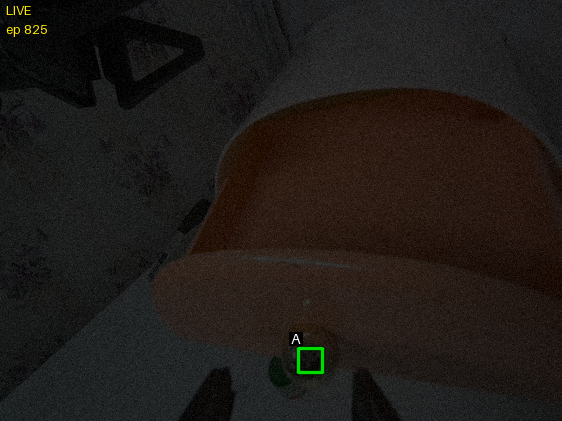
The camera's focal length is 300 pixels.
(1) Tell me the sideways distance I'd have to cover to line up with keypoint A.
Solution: 1.0 cm right
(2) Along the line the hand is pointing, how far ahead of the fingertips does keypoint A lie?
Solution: 1.7 cm
